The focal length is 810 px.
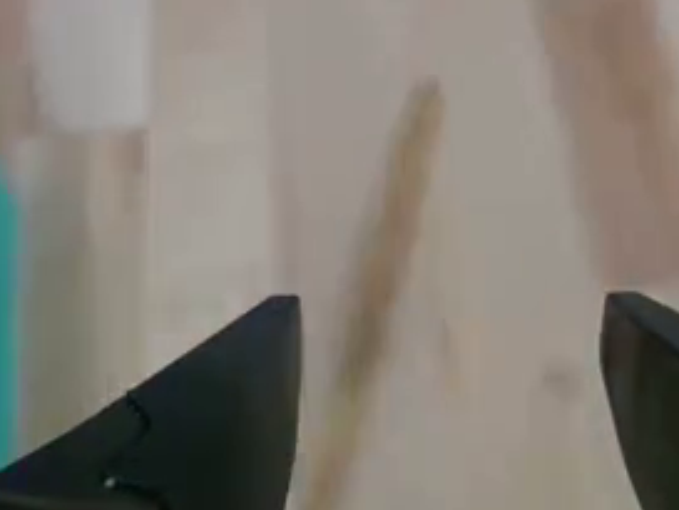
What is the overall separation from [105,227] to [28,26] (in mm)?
89

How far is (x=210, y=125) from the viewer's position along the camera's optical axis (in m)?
0.27

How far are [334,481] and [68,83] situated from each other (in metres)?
0.16

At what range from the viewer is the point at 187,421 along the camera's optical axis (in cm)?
7.1

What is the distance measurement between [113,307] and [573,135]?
15.5cm

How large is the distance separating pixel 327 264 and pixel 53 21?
0.14 metres

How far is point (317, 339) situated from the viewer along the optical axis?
24.4 cm

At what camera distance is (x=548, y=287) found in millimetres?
241

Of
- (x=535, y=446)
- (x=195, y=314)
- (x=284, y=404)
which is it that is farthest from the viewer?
(x=195, y=314)

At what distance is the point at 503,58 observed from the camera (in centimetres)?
26.8

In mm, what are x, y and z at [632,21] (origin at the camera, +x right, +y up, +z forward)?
(102, 81, 268)

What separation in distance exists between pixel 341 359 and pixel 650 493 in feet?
0.50

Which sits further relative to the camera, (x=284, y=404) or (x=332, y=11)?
(x=332, y=11)

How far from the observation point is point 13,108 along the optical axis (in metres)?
0.28

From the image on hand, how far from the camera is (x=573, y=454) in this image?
22.5 centimetres

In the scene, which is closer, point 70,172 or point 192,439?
point 192,439

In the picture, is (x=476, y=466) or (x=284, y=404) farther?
(x=476, y=466)

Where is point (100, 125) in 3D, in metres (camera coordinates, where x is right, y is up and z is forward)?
(-0.081, 0.044, 0.276)

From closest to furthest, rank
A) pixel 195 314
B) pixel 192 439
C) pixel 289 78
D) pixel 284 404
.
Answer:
pixel 192 439 < pixel 284 404 < pixel 195 314 < pixel 289 78

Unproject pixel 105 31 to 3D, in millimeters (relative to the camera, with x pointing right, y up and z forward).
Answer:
(-84, 80, 289)

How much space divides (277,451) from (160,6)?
0.24 metres

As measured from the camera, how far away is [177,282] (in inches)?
10.00

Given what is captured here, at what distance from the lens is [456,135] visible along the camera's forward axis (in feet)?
0.85
